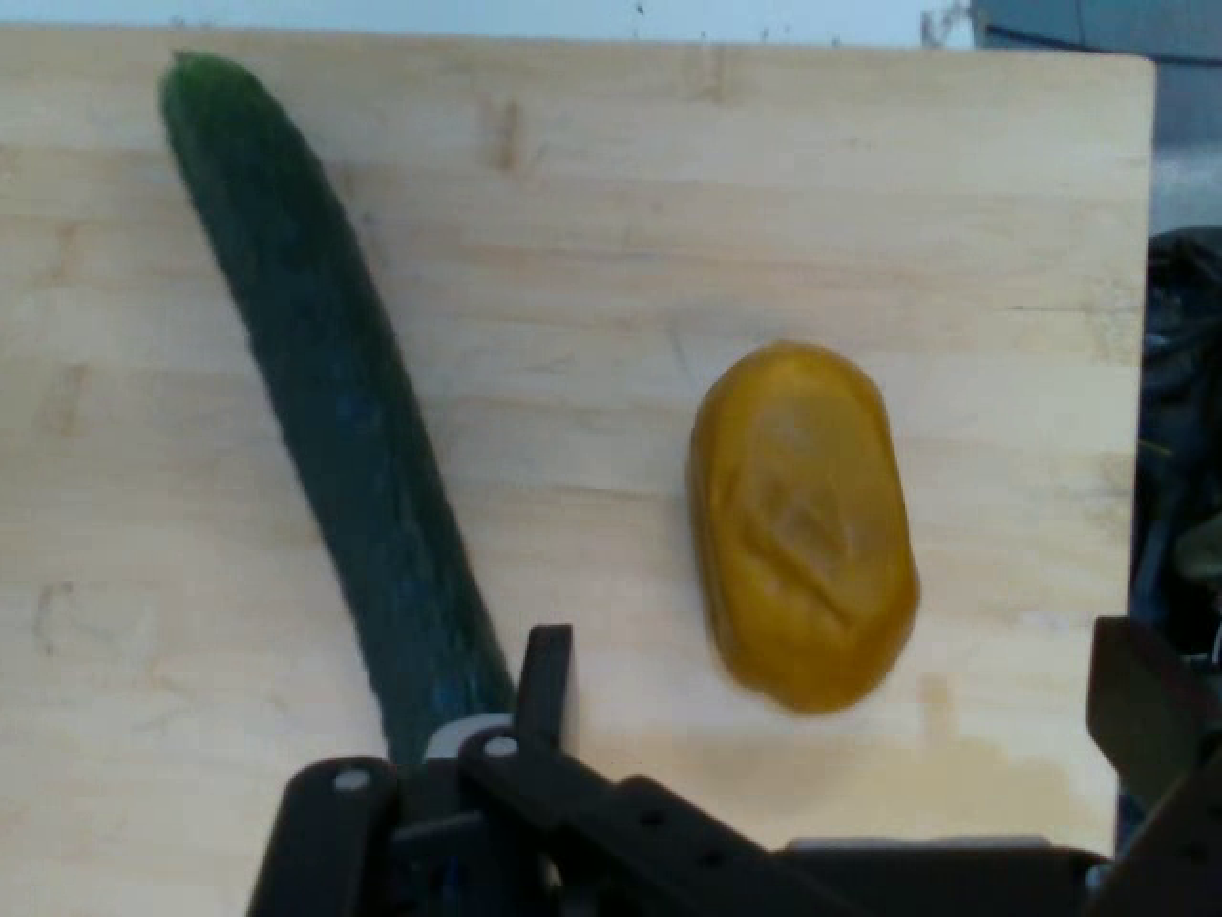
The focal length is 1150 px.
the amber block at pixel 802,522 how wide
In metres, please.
0.052 m
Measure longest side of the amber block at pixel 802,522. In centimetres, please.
9.1 cm
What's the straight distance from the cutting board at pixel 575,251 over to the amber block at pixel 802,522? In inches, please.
5.2 in
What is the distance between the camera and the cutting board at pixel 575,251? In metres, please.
0.360 m
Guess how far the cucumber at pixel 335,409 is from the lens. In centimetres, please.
32.2 cm
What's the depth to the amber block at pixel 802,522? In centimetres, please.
27.2 cm
